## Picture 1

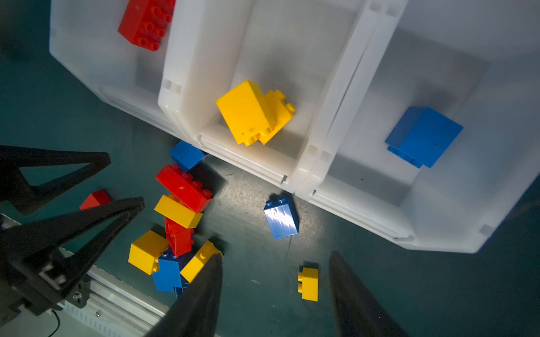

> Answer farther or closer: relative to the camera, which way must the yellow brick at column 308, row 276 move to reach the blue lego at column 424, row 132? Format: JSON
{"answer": "closer"}
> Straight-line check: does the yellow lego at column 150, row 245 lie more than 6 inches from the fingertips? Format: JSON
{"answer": true}
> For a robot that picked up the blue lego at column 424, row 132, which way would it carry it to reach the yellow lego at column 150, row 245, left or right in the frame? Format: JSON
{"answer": "left"}
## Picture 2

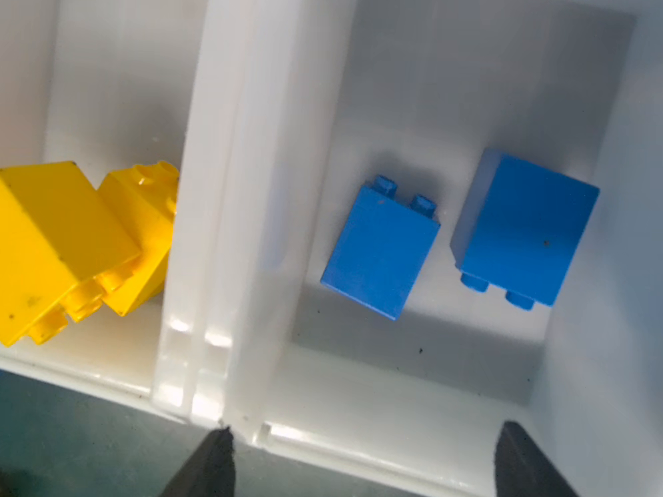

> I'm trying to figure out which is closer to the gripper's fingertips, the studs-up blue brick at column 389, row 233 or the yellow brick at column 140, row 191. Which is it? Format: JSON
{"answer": "studs-up blue brick"}
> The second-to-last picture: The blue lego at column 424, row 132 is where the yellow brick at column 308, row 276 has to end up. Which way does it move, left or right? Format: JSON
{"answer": "right"}
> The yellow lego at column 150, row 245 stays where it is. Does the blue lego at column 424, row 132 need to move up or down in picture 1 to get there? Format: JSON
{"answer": "down"}
